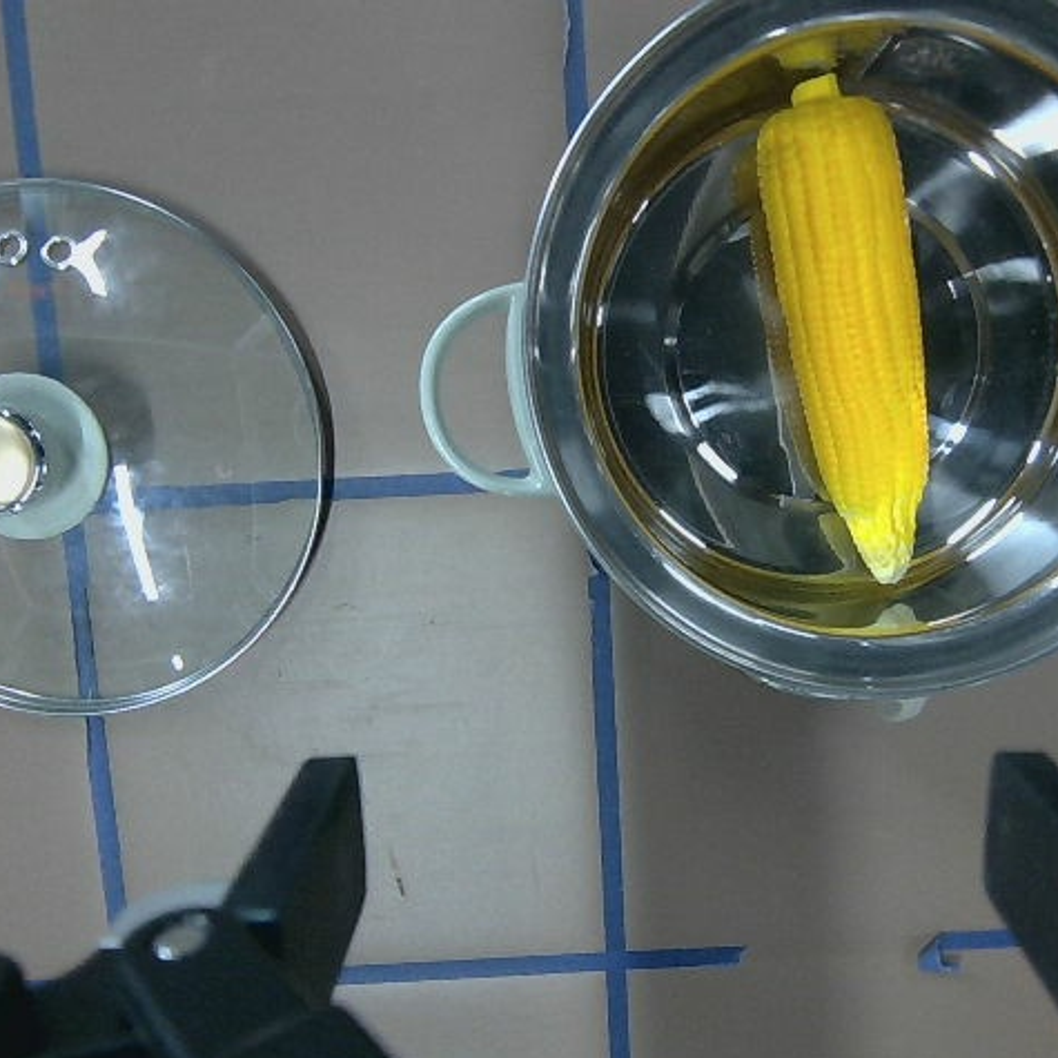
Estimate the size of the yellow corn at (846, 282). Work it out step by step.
Actual span: about 18.7 cm
Edges: (815, 78), (892, 582)
Apparent span = sqrt((892 - 815)^2 + (582 - 78)^2) = 510 px
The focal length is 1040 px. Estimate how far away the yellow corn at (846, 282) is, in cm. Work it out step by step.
Distance from the camera = focal length * actual span / apparent span = 1040 * 18.7 / 510 = 38.1 cm
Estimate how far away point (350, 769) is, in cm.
13.9
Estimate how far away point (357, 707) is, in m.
0.48
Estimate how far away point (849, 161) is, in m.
0.36
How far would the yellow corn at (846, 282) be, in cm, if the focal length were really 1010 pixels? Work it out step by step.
Distance from the camera = focal length * actual span / apparent span = 1010 * 18.7 / 510 = 37.0 cm
